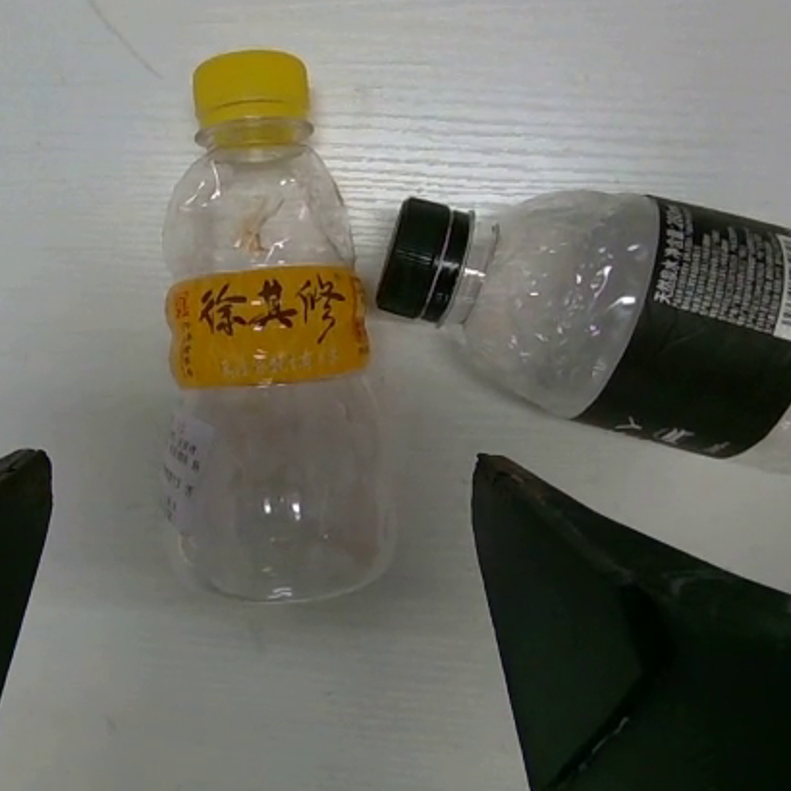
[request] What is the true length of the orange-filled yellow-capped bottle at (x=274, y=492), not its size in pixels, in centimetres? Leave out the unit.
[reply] 14.7
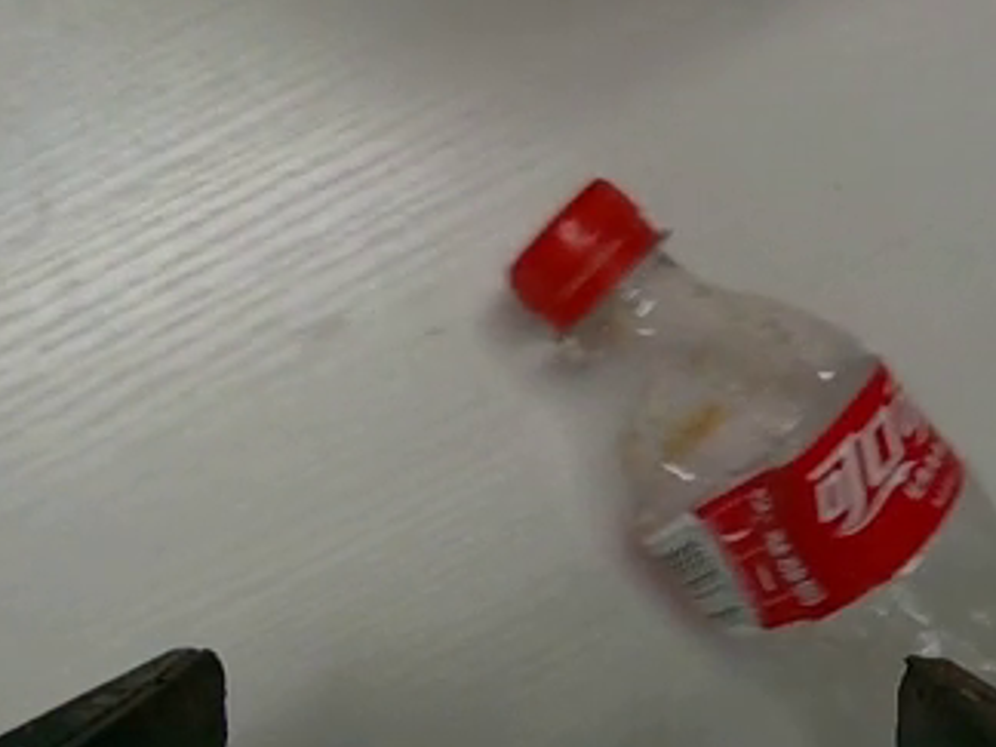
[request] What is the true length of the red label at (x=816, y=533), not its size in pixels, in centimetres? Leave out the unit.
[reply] 5.0
